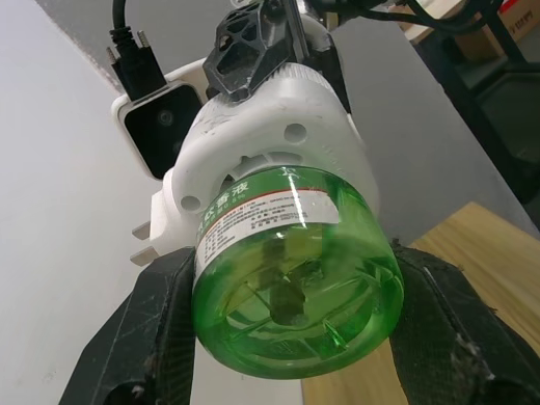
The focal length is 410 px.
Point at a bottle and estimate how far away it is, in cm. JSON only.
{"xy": [298, 287], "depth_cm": 7.8}
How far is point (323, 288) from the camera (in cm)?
7.9
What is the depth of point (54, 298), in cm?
28.8
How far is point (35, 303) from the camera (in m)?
0.273
